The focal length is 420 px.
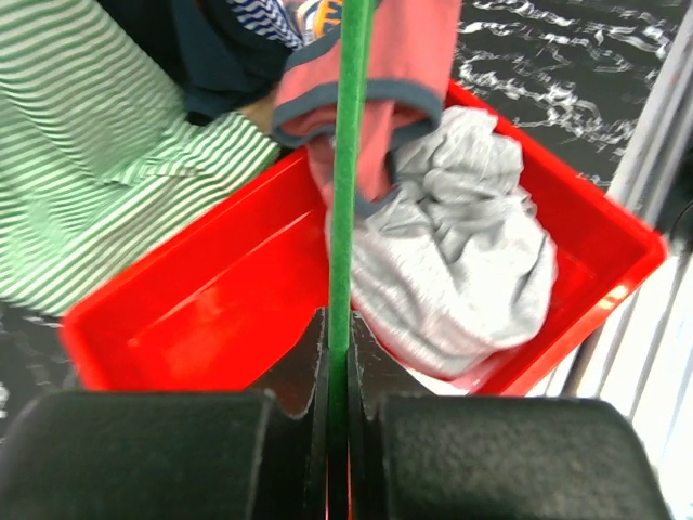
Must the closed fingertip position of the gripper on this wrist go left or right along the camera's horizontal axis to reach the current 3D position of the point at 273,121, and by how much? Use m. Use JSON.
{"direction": "left", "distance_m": 0.064}

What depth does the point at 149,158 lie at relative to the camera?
0.461 metres

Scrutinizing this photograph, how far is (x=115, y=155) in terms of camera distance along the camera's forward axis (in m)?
0.443

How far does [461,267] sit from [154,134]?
1.156 feet

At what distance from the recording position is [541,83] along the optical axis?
0.517 meters

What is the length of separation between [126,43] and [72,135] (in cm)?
10.4

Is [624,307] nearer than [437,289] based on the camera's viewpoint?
No

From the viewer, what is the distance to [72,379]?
1.378 feet

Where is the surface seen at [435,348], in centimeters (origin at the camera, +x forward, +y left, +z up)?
(35.3, -7.3, -7.1)

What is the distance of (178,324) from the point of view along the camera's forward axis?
1.408ft

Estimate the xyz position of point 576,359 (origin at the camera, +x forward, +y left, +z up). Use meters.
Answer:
(0.387, -0.211, -0.088)

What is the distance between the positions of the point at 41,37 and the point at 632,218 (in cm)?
48.6

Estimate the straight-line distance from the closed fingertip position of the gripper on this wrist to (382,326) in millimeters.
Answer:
215

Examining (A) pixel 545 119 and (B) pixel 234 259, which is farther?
(A) pixel 545 119

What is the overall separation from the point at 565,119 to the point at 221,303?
44.4 cm

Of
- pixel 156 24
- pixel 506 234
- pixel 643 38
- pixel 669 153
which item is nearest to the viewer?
pixel 506 234

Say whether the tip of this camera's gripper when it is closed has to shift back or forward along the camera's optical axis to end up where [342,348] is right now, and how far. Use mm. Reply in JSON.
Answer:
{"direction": "back", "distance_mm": 47}

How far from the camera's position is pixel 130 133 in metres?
0.433

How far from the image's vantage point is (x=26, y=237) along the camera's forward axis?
42.3cm

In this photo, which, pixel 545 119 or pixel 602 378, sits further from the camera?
pixel 545 119

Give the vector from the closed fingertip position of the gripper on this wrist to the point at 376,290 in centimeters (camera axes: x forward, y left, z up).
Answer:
(20.9, -2.6, -0.4)

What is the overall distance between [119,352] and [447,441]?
0.435 metres

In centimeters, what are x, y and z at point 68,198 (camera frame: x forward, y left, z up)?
(45.1, 30.2, 7.0)

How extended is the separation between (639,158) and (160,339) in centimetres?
54.9

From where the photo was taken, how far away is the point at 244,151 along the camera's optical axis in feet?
1.503

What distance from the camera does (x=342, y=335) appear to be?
0.352 ft

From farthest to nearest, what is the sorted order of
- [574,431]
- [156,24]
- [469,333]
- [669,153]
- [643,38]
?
[643,38] → [669,153] → [156,24] → [469,333] → [574,431]
